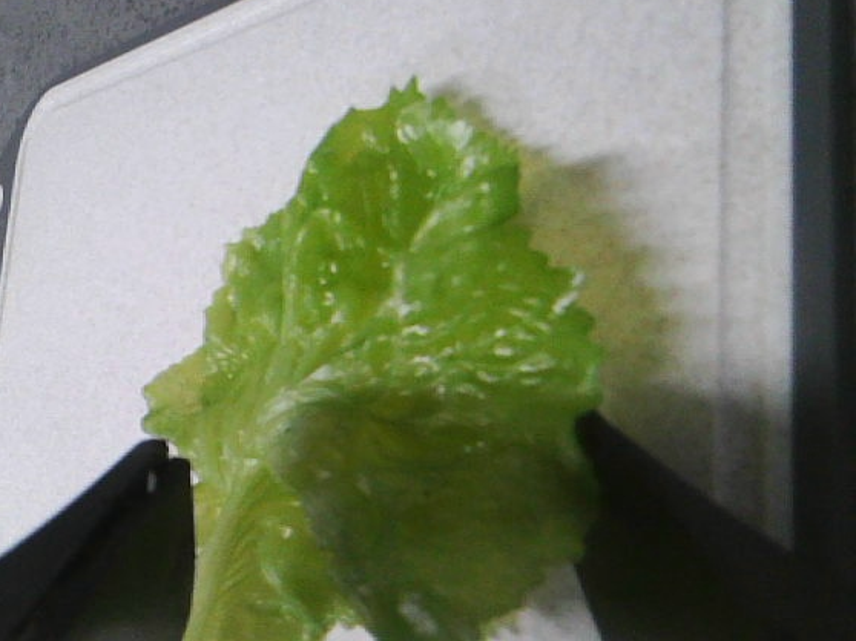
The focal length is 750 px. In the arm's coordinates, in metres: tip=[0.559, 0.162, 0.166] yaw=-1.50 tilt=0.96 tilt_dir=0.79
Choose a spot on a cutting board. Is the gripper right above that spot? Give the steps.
Cutting board: pixel (629, 52)
Spot straight below the gripper: (379, 488)
Gap right in the image ~ 0.035 m
Gap up in the image ~ 0.075 m
Image right, in the arm's axes = (cos(yaw), sin(yaw)) = (cos(-1.50), sin(-1.50)) = (0.071, -0.997)
Image up, in the arm's axes = (-sin(yaw), cos(yaw)) = (0.997, 0.071)
Move = gap right * image right + gap up * image up = 0.035 * (0.071, -0.997) + 0.075 * (0.997, 0.071) = (0.077, -0.030) m
Target = tip + move = (0.559, 0.162) + (0.077, -0.030) = (0.636, 0.132) m
Distance to move = sqrt(0.077**2 + (-0.030)**2) = 0.083 m
Lined up (within 0.02 m)? 0.083 >= 0.02, so no
